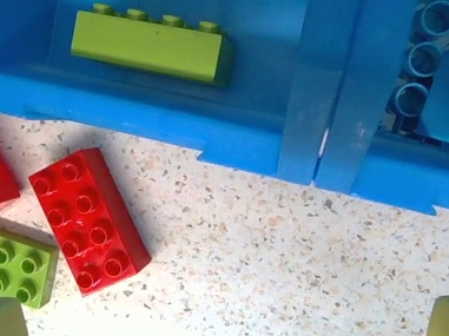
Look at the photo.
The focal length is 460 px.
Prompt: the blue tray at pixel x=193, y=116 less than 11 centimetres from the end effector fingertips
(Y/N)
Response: Y

